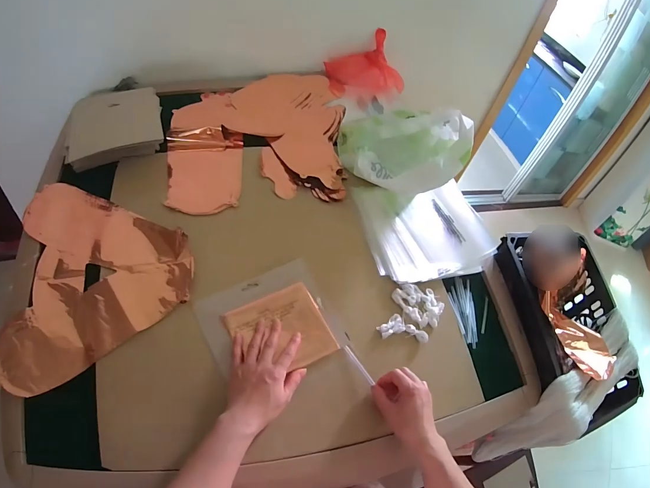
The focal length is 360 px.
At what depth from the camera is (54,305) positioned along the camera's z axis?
45.1 cm

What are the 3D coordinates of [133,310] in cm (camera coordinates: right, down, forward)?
(-28.7, 10.0, 48.0)

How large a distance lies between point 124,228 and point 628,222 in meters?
3.028

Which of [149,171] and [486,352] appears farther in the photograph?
[149,171]

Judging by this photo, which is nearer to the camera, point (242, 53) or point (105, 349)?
point (105, 349)

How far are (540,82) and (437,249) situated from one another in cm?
214.8

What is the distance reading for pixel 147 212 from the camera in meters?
0.586

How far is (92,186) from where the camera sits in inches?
27.64

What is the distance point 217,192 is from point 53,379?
436 millimetres

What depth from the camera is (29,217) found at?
52.2 cm

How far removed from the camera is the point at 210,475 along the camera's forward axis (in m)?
0.360

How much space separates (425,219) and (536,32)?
0.933 m

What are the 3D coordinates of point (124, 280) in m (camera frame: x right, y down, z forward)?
(-0.316, 0.058, 0.507)

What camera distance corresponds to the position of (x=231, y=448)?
1.255 ft

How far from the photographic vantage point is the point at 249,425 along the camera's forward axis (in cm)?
40.0

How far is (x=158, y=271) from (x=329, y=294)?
0.276 meters

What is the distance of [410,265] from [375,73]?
605mm

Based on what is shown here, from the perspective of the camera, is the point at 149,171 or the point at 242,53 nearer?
the point at 149,171

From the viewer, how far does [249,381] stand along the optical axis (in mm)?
434

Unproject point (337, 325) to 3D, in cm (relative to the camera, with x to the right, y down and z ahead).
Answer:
(1.9, 12.5, 54.4)

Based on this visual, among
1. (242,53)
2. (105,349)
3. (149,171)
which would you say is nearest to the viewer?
(105,349)

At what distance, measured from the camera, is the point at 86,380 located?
16.34 inches

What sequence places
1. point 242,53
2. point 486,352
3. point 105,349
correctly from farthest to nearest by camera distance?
point 242,53, point 486,352, point 105,349
